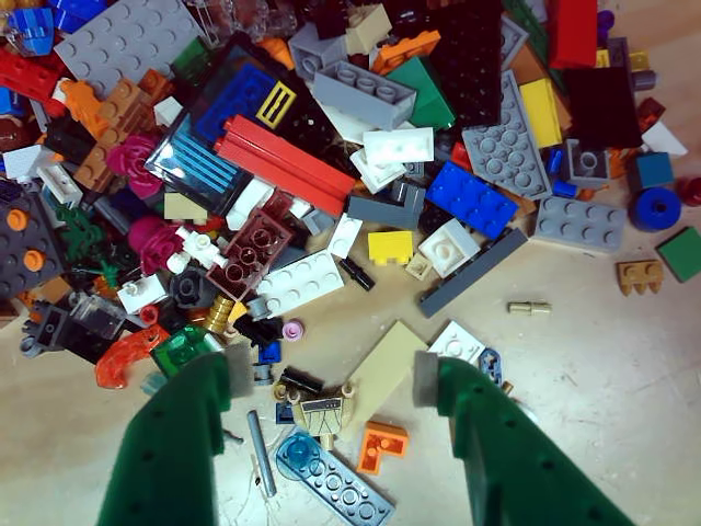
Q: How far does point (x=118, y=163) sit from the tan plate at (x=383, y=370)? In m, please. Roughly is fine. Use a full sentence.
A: The estimated distance from point (x=118, y=163) to the tan plate at (x=383, y=370) is 0.20 meters.
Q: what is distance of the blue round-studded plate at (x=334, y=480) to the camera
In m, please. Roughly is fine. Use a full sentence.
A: The blue round-studded plate at (x=334, y=480) is at a depth of 0.23 meters.
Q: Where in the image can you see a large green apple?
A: I can't tell, because I don't see any large green apple.
